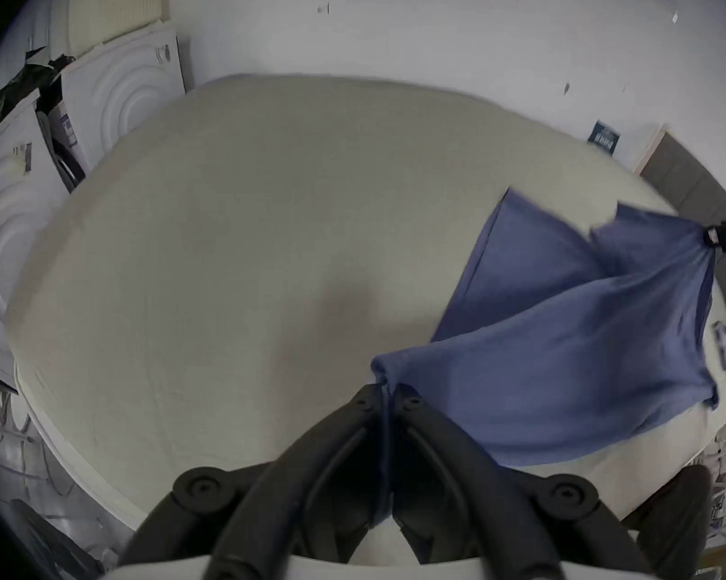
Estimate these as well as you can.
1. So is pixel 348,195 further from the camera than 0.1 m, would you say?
yes
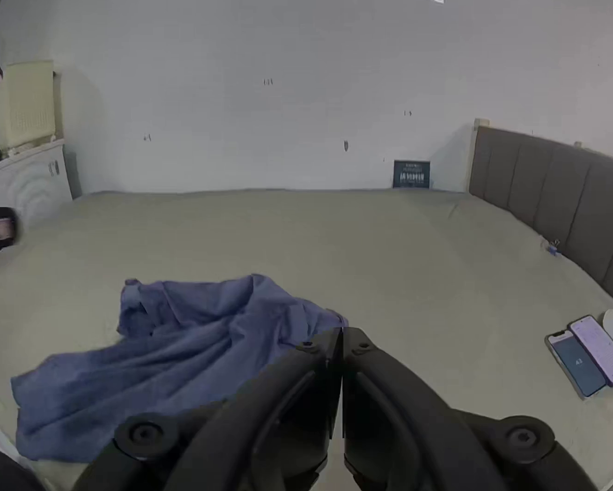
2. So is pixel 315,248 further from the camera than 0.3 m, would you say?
yes
